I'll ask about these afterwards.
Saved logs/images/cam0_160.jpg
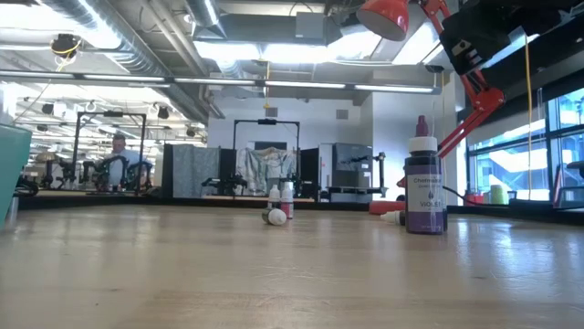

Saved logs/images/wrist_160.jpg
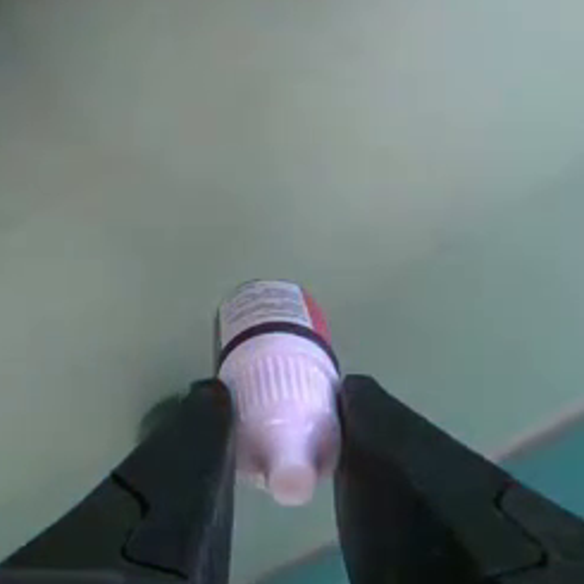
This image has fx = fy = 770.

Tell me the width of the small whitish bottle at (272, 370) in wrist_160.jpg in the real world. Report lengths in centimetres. 1.5 centimeters.
